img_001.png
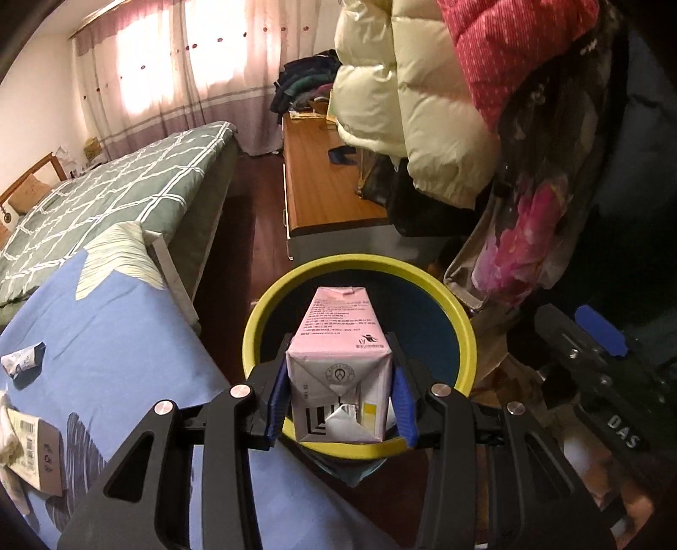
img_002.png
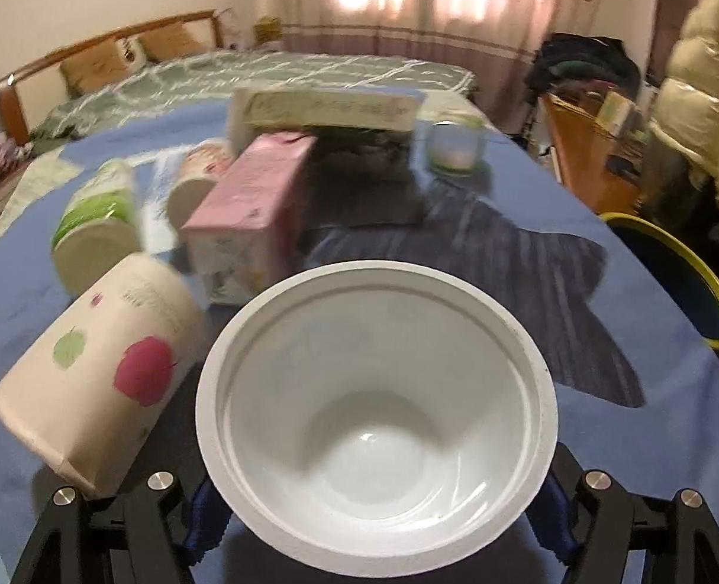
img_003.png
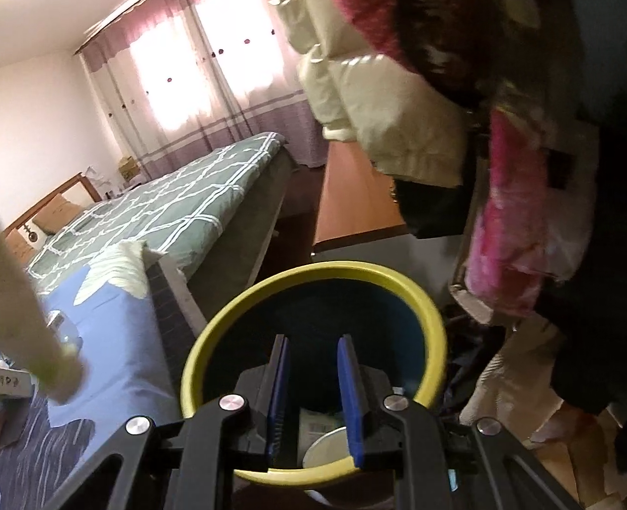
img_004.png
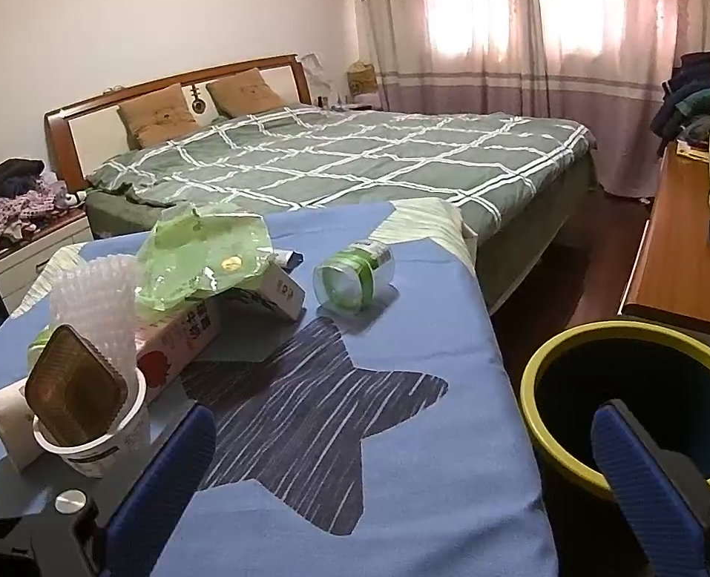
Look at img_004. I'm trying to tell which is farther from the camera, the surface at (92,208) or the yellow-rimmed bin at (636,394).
surface at (92,208)
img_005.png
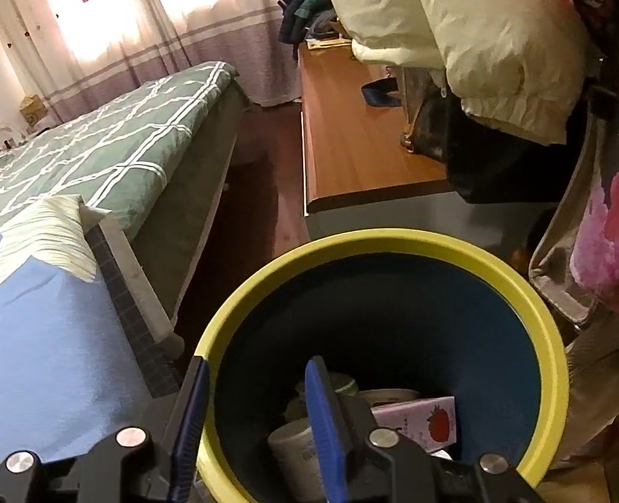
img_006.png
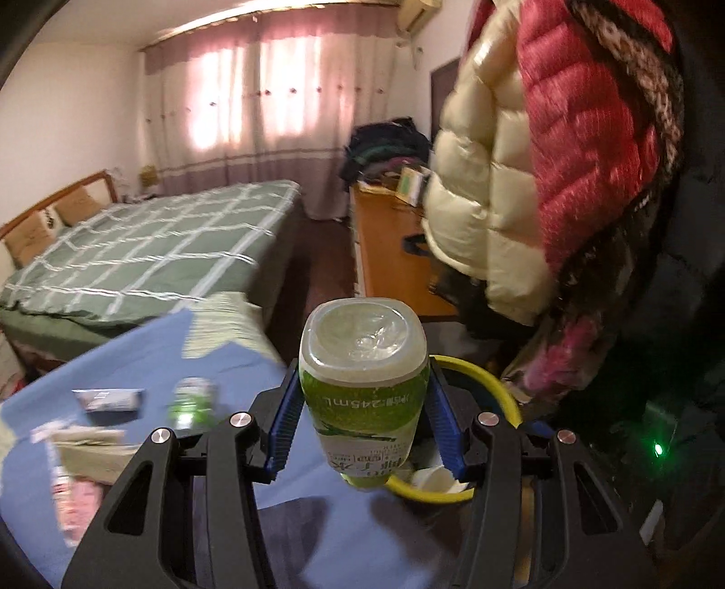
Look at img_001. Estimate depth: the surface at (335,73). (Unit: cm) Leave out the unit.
158.4
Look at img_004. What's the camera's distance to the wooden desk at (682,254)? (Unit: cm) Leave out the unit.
78.5
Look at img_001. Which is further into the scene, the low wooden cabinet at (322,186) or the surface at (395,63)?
low wooden cabinet at (322,186)
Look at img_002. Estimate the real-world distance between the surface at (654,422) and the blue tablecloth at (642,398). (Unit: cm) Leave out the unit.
1.5
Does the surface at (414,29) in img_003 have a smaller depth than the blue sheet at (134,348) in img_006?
Yes
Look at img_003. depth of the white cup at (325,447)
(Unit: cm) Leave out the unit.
25.7
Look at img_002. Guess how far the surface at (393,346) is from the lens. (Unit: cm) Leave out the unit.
11.5
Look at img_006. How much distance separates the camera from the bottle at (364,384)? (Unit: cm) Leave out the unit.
9.3
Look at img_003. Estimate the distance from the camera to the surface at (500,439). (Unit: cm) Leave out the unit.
5.5
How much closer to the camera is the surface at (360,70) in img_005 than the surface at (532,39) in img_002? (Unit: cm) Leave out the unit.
92.6
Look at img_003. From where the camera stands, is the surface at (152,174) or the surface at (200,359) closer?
surface at (200,359)
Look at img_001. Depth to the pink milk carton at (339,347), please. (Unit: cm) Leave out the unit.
9.3
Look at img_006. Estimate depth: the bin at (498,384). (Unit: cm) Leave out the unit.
36.8
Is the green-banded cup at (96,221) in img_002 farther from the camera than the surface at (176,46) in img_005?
No
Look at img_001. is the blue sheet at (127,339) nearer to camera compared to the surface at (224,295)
Yes
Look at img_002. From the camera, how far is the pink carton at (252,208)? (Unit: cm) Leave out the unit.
15.0
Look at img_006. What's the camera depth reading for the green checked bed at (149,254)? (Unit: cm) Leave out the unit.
102.1
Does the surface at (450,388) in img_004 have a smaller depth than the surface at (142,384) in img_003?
No
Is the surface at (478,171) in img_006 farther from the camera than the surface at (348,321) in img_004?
No
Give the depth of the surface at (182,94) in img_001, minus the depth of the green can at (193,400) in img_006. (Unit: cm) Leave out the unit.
162.5
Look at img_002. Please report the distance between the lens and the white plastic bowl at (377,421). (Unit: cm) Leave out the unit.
11.7
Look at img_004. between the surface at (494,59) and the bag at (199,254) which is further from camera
surface at (494,59)
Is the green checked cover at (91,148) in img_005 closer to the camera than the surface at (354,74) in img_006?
Yes
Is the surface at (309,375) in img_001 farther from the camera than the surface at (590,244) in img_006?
No
